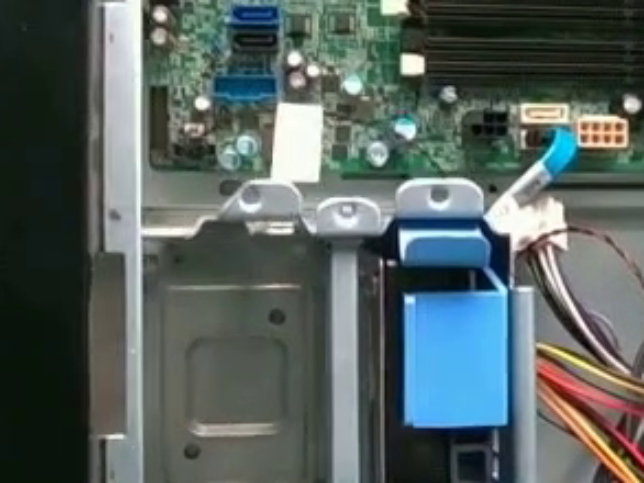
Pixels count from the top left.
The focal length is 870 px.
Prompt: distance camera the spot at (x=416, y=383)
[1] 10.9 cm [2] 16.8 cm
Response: [2]

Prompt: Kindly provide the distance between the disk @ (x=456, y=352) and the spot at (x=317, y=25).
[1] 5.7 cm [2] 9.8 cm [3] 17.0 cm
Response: [3]

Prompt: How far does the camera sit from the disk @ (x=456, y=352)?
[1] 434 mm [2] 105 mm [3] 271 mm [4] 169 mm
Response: [4]

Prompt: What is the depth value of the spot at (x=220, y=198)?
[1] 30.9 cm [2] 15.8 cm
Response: [1]

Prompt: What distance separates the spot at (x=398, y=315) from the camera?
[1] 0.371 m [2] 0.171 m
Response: [2]

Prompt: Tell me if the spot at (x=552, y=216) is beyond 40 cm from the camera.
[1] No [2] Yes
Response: [1]

